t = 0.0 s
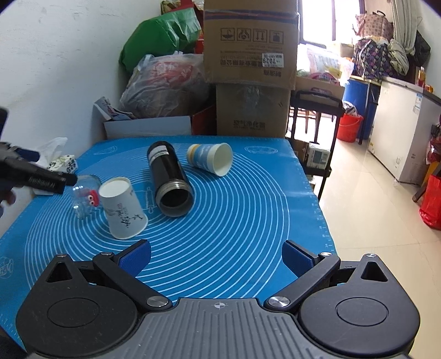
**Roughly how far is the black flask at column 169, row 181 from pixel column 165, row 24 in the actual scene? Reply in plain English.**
distance from the black flask at column 169, row 181 to pixel column 165, row 24 is roughly 27.9 inches

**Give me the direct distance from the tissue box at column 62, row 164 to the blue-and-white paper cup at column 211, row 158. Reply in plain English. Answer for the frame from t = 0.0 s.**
The vector from the tissue box at column 62, row 164 to the blue-and-white paper cup at column 211, row 158 has a length of 15.5 inches.

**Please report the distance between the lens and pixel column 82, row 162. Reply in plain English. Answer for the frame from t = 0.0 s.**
Relative to the camera, pixel column 82, row 162 sits at a depth of 21.0 inches.

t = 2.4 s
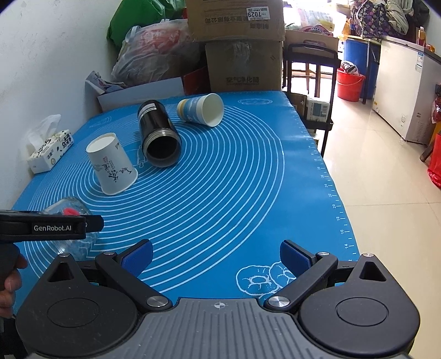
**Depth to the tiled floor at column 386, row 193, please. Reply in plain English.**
Measured from the camera, the tiled floor at column 386, row 193 is 32.3 inches away.

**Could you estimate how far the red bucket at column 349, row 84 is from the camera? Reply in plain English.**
The distance between the camera and the red bucket at column 349, row 84 comes out to 62.0 inches.

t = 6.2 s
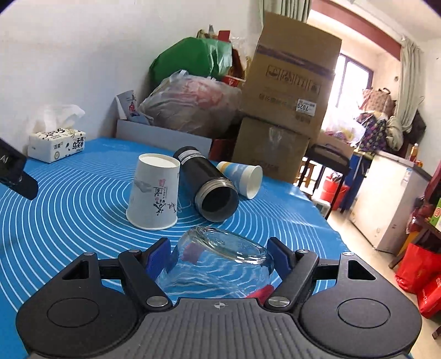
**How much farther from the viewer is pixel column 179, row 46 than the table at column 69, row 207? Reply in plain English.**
Relative to the camera, pixel column 179, row 46 is deeper than the table at column 69, row 207 by 18.4 inches.

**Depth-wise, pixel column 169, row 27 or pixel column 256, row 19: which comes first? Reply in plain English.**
In the depth comparison of pixel column 169, row 27 and pixel column 256, row 19, the closer one is pixel column 169, row 27.

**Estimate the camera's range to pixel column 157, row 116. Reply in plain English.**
Pixel column 157, row 116 appears at a camera distance of 25.9 inches.

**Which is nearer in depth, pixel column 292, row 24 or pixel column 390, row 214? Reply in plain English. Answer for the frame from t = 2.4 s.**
For pixel column 292, row 24 versus pixel column 390, row 214, closer to the camera is pixel column 292, row 24.

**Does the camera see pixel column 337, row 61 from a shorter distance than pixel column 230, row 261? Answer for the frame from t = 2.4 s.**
No.

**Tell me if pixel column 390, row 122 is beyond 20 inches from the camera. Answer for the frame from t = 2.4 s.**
Yes.

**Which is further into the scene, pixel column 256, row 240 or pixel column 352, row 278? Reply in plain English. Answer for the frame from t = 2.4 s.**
From the camera's viewpoint, the farther of pixel column 256, row 240 and pixel column 352, row 278 is pixel column 256, row 240.

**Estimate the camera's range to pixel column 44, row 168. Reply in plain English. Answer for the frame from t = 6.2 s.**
Pixel column 44, row 168 appears at a camera distance of 11.4 inches.

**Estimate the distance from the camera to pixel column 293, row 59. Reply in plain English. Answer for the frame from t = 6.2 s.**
Pixel column 293, row 59 is at a depth of 19.2 inches.

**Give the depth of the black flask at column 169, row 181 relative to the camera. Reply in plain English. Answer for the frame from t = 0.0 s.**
The estimated depth of the black flask at column 169, row 181 from the camera is 12.2 inches.

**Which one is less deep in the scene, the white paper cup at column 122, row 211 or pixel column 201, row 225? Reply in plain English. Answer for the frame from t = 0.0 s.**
Between the white paper cup at column 122, row 211 and pixel column 201, row 225, the lens is nearest to the white paper cup at column 122, row 211.

